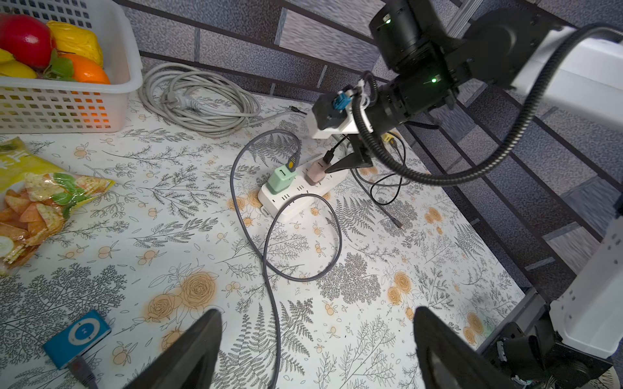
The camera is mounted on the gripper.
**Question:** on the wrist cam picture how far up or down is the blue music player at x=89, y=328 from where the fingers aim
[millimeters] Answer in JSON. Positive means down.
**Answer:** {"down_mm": 127}

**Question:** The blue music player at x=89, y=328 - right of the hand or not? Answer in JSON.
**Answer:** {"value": false}

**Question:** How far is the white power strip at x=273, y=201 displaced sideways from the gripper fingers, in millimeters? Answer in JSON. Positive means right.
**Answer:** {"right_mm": -73}

